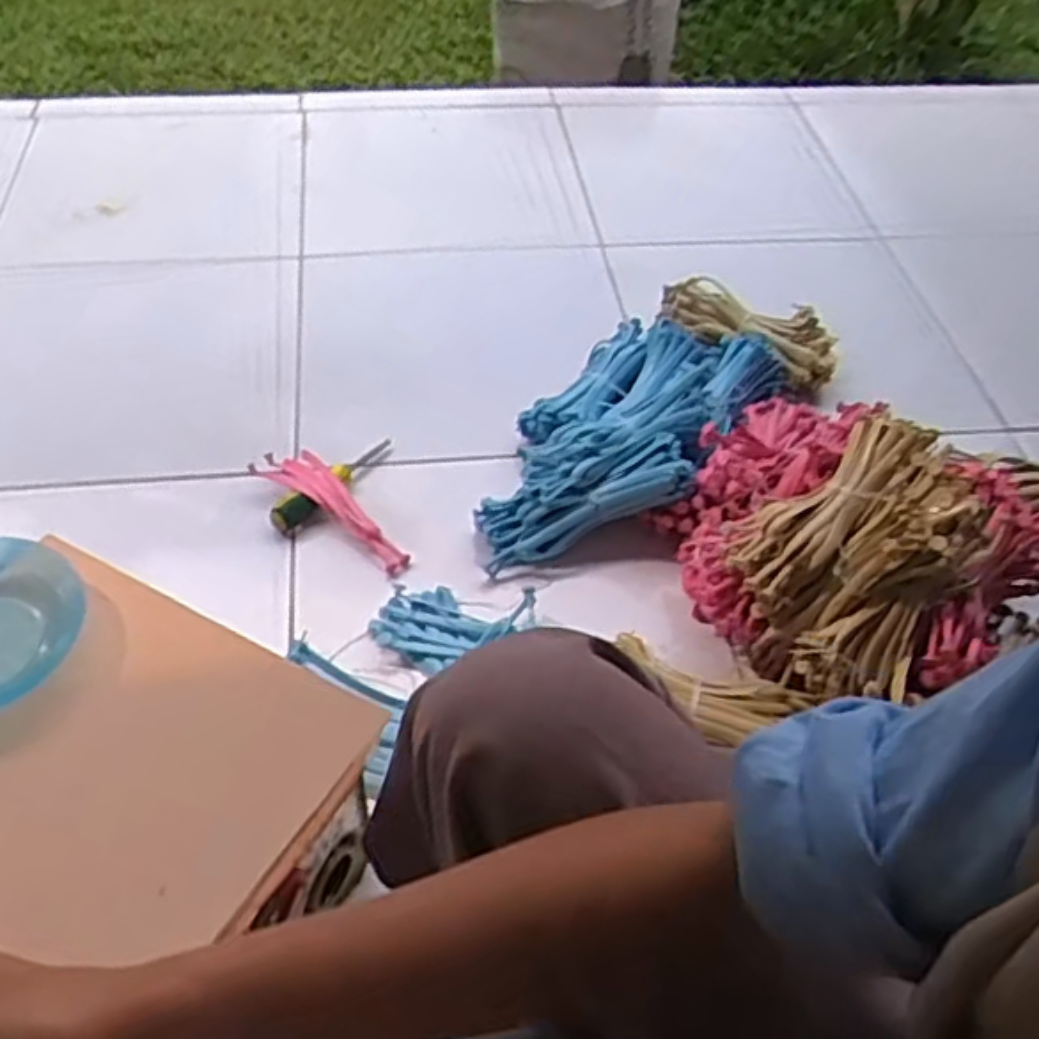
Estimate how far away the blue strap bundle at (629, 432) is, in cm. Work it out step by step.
Edge pixels: (489, 574), (756, 335)
Physical size ≈ 36.8 cm
Apparent size = √((756 − 489)² + (574 − 335)²) = 358 px
Focal length ≈ 1040 px
Depth = focal length × physical size / apparent size = 1040 × 36.8 / 358 = 106.9 cm
